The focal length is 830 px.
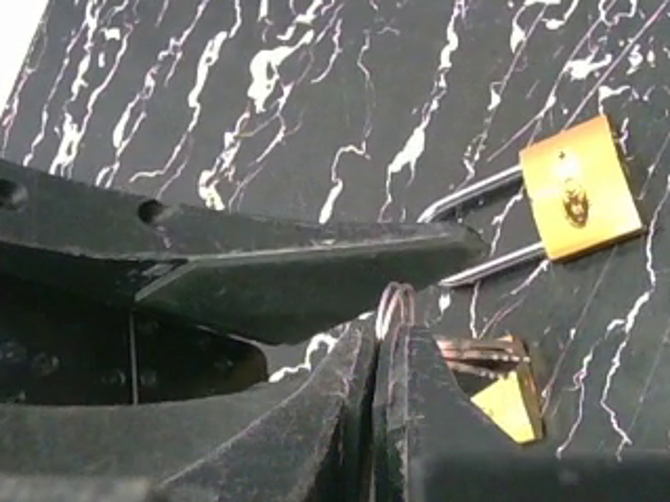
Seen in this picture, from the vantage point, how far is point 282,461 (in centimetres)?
8.6

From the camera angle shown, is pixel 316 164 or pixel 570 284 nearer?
pixel 570 284

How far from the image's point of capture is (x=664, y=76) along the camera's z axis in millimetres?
359

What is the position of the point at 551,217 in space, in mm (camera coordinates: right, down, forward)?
(97, -15, 364)

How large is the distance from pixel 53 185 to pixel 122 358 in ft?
0.143

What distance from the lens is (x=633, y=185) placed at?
0.359 metres

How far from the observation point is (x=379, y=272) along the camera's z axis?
20.8cm

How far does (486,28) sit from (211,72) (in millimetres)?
198

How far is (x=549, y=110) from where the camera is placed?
1.286 ft

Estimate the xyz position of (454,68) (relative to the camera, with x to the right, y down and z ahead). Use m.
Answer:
(0.063, -0.096, 0.430)

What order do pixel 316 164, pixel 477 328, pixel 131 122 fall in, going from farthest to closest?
pixel 131 122, pixel 316 164, pixel 477 328

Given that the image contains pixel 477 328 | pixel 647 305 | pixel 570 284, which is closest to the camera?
pixel 647 305

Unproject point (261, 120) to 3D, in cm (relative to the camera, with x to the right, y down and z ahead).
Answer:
(-4.3, -7.9, 50.8)

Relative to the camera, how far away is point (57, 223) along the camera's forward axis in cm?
19.0

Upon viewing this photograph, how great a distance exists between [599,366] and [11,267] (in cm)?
25.4

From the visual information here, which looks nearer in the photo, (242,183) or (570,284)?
(570,284)

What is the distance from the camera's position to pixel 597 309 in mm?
359

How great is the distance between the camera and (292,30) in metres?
0.506

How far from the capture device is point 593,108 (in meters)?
0.378

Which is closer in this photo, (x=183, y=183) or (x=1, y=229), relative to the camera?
(x=1, y=229)

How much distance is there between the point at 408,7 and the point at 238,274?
30.0cm

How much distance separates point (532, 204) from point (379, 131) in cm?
10.5
